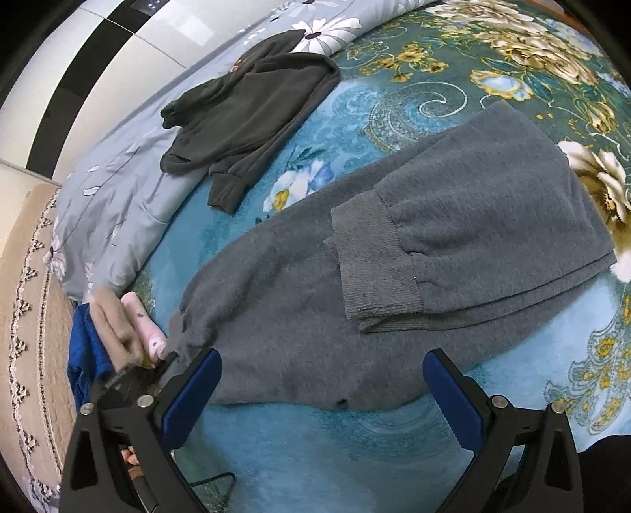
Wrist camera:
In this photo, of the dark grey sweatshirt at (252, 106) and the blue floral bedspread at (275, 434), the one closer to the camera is the blue floral bedspread.
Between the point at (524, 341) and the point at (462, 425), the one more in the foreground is the point at (462, 425).
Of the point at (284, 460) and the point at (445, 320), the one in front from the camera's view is the point at (445, 320).
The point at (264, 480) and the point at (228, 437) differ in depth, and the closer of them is the point at (264, 480).
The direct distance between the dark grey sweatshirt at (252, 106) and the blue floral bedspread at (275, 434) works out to 48.6 centimeters.
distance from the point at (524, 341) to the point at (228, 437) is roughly 36.0 centimeters
